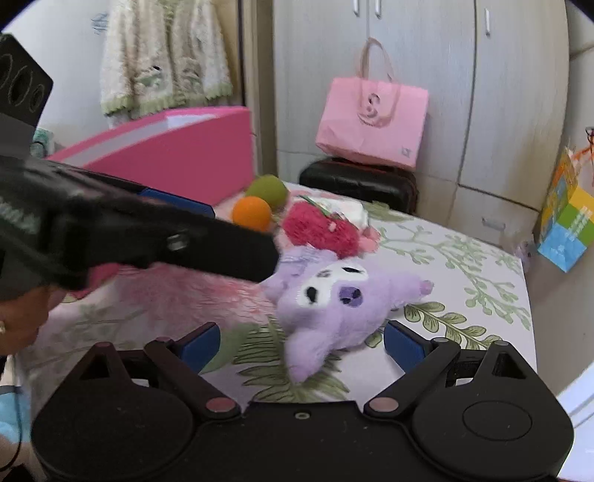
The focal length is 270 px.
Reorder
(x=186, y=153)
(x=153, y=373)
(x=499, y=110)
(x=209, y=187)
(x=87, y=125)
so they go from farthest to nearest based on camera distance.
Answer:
(x=87, y=125) → (x=499, y=110) → (x=209, y=187) → (x=186, y=153) → (x=153, y=373)

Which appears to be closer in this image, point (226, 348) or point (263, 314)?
point (226, 348)

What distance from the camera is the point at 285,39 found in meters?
0.757

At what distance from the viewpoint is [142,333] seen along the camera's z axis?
17.6 centimetres

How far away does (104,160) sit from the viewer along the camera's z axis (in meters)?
0.180

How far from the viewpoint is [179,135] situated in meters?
0.242

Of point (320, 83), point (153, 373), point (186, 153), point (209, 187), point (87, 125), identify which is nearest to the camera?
point (153, 373)

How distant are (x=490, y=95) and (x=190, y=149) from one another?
2.878 feet

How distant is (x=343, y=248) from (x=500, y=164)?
0.853 m

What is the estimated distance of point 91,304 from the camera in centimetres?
19.3

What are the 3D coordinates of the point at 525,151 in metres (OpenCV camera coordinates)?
(0.734, -0.366, 0.626)

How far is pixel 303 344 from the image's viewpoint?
0.448 ft

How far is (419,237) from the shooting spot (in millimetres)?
278

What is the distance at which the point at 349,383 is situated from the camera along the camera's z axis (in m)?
0.151

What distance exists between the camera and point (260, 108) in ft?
3.629

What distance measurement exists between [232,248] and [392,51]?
0.923 meters

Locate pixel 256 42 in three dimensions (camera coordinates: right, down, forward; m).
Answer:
(-0.194, -0.956, 0.904)

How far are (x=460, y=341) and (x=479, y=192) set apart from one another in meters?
0.853

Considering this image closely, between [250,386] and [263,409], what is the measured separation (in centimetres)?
10.5

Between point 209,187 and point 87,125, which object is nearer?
point 209,187

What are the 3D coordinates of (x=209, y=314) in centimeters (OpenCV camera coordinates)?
(-6.8, 3.8, 19.5)

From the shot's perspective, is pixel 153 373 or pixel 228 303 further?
pixel 228 303

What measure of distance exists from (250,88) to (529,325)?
127.6 cm
